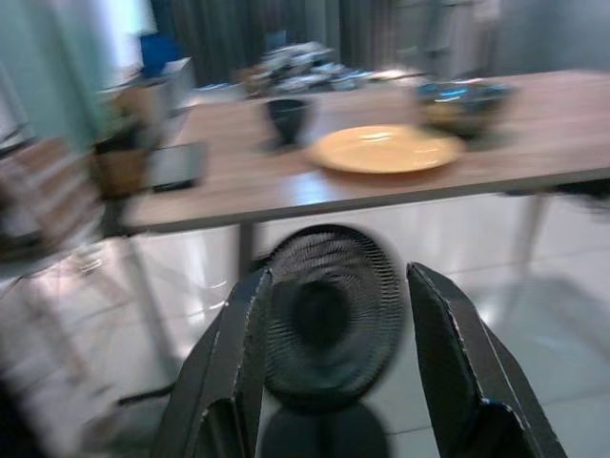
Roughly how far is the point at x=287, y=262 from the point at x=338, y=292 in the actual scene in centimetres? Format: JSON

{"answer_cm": 9.9}

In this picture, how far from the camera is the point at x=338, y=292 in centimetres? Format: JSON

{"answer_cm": 63.5}

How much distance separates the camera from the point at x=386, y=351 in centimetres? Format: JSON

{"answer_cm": 64.9}

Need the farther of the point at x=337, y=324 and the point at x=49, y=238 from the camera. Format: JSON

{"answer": "point at x=49, y=238"}

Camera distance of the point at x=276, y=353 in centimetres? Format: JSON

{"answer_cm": 61.0}

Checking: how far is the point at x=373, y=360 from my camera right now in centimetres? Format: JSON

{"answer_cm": 64.1}

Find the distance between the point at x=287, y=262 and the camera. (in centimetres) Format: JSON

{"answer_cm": 61.5}

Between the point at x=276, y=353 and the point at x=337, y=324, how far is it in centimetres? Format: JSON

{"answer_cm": 10.7}

